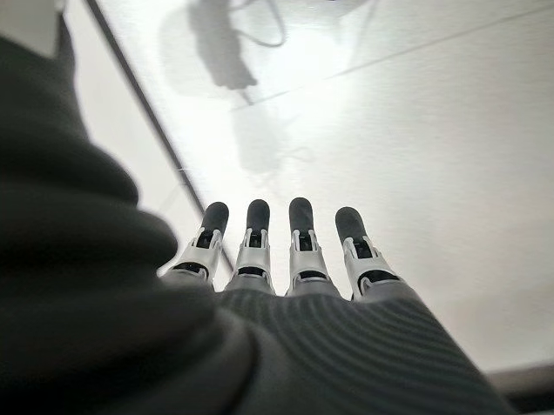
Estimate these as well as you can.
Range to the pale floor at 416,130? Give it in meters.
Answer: About 0.578 meters.
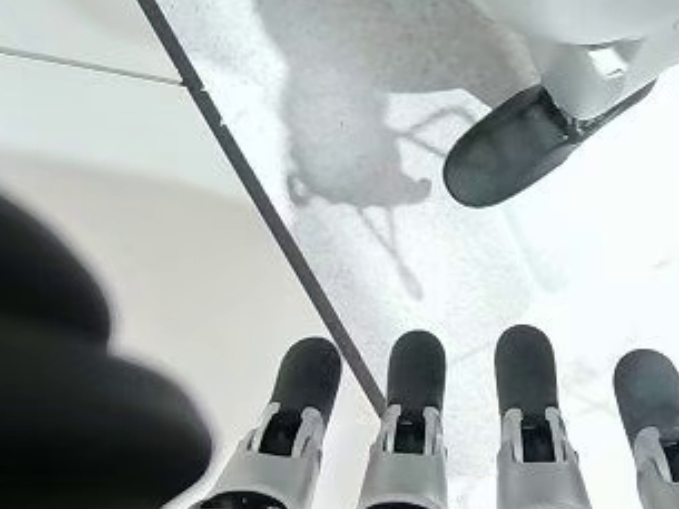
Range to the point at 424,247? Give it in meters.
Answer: About 0.566 meters.
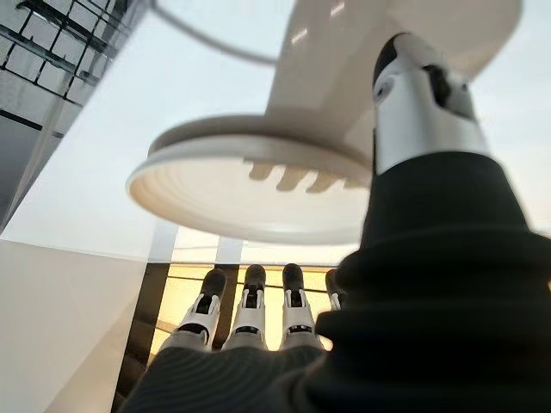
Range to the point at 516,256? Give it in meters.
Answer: About 0.043 meters.
